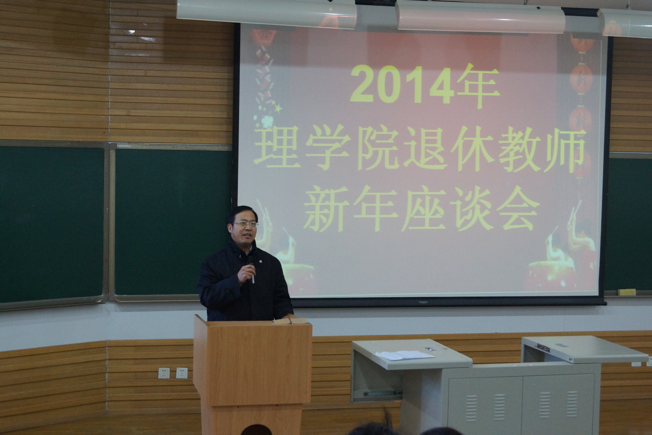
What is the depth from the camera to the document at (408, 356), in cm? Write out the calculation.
Edges: (377, 356), (429, 354)
Physical size parallel to the image plane ≈ 30.7 cm
Size in the image = √((429 − 377)² + (356 − 354)²) = 52 px
Focal length ≈ 1090 px
Depth = focal length × physical size / size in the image = 1090 × 30.7 / 52 = 643.5 cm
